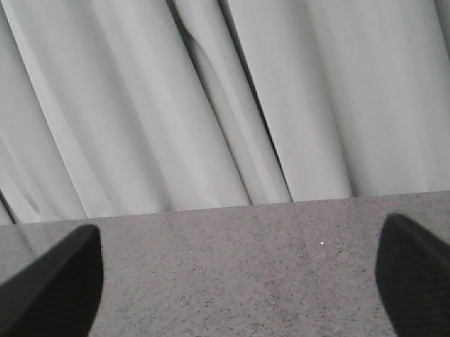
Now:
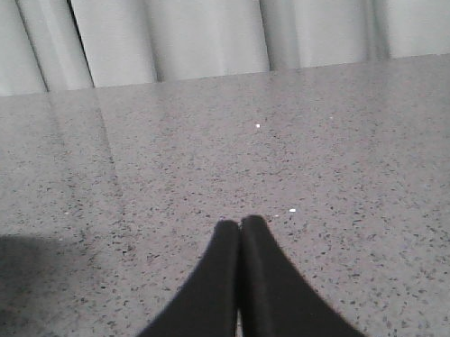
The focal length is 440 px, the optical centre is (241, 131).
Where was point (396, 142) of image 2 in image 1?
out of view
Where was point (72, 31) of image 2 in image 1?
[271, 154]
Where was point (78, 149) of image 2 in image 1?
[303, 311]
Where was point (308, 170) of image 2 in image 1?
out of view
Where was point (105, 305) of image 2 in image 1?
out of view
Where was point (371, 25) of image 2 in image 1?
out of view
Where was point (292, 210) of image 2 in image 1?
out of view
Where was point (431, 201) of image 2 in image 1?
out of view
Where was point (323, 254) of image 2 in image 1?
out of view
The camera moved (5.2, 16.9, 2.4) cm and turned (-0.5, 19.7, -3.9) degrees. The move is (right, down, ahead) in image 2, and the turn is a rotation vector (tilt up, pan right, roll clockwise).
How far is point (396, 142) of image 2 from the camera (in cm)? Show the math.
In image 1: out of view, so can't triangulate
Estimated depth ≈ 36.8 cm
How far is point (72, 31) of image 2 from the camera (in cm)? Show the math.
In image 1: (271, 154)
Lens distortion: small
Corrected for the turn = (271, 154) rotated by (0.5, -19.7, 3.9) degrees = (115, 148)
Disparity in y = 148 - 31 = 117 px
Pixels from centre = 148 - 131 = 17 px
Depth = (focal length * move down - pixels from centre * move ahead) / disparity = (440 * 16.9 - 17 * 2.4) / 117 = (7436 - 40.8) / 117 = 7395.2 / 117 = 63.2 cm
